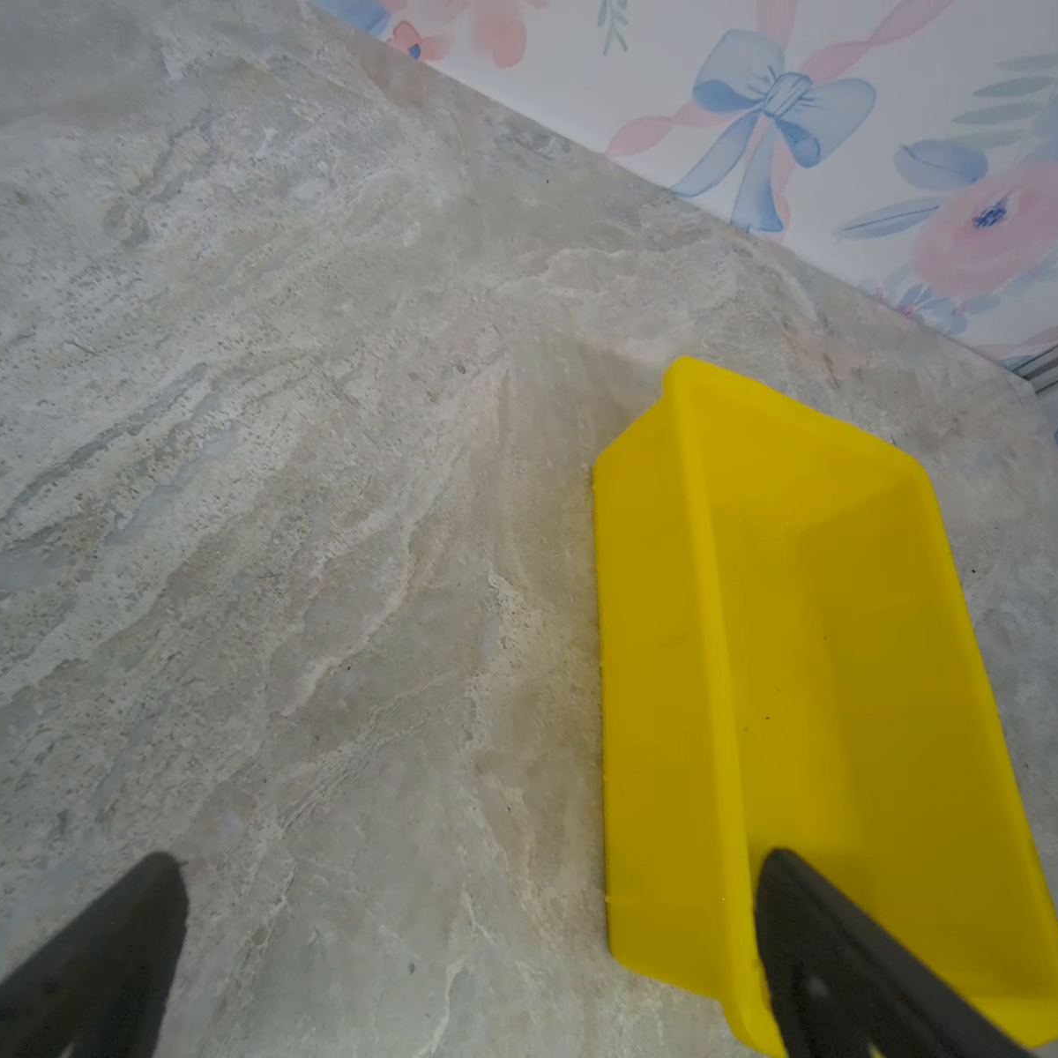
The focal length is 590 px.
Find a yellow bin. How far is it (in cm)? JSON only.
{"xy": [799, 707], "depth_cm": 31.5}
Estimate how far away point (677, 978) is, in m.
0.193
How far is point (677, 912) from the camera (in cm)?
19.7
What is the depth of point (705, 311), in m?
0.421
